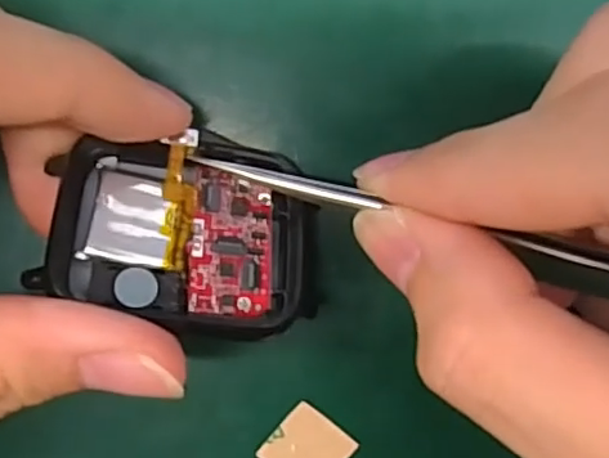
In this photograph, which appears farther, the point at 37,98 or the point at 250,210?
the point at 250,210

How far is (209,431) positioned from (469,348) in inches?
2.64

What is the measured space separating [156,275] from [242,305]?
0.052 feet

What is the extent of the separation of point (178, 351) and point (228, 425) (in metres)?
0.035

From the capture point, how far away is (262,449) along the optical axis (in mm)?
148

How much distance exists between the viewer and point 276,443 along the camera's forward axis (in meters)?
0.148

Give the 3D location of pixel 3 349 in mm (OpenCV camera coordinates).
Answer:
(-45, 18, 108)

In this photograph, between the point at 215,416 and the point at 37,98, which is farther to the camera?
the point at 215,416

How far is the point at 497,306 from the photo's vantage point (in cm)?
10.2

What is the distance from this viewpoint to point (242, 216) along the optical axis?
134 millimetres

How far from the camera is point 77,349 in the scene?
10.8cm

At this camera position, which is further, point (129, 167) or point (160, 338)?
point (129, 167)

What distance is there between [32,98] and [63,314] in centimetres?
3.2

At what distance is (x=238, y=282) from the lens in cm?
12.8

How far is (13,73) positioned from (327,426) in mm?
90

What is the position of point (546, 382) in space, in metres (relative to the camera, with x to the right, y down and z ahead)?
(0.033, 0.021, 0.098)

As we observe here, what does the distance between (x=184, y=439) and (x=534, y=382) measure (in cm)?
7.7

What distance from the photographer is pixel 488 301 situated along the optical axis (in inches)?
4.02

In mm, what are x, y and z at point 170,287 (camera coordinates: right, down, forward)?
(-23, 10, 123)

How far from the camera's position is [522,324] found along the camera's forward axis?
101mm

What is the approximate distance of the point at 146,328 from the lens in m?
0.114
